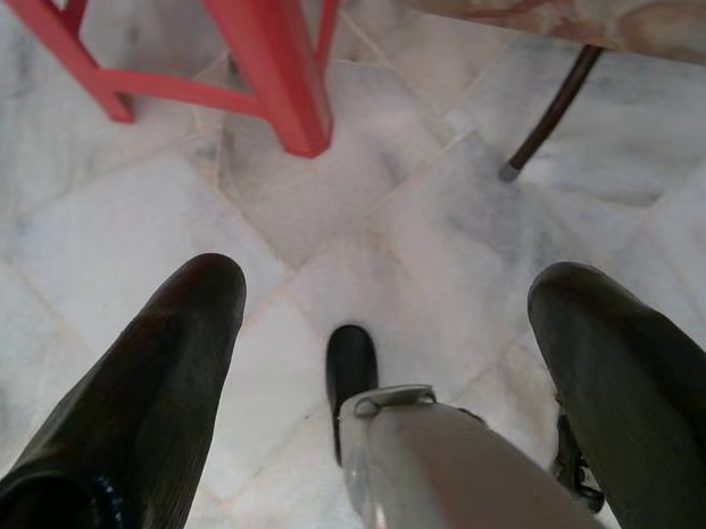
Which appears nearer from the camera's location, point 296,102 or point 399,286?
point 296,102

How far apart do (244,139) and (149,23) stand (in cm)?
23.4

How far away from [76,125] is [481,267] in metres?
0.63

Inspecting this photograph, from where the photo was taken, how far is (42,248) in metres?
0.66

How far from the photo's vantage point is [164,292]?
0.09m

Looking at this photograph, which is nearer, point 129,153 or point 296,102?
point 296,102

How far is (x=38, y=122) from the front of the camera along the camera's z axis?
675mm

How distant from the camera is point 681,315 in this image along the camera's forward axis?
2.105 feet

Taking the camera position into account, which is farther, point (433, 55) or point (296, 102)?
point (433, 55)

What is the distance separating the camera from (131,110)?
664 mm

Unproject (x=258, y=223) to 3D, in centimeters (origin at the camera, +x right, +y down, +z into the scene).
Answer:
(-13.6, -5.9, 65.5)

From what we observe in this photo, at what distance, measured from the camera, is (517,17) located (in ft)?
1.31

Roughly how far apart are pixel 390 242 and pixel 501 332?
0.20 metres

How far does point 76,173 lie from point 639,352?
2.496 feet

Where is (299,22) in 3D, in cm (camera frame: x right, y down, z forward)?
(-5.2, -23.3, 43.9)

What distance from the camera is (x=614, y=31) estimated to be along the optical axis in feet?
1.27

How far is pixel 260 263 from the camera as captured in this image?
2.133 ft

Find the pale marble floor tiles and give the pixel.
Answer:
(123, 234)
